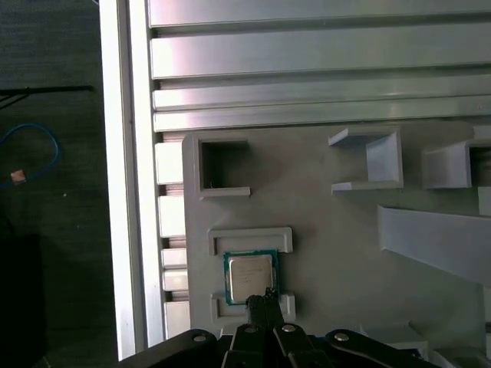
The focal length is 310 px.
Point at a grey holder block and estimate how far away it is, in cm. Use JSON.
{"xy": [380, 141], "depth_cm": 20.0}
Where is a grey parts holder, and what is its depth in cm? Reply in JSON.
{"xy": [450, 243], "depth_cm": 15.0}
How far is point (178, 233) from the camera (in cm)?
22.9
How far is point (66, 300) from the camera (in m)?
1.08
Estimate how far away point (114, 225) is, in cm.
22.9
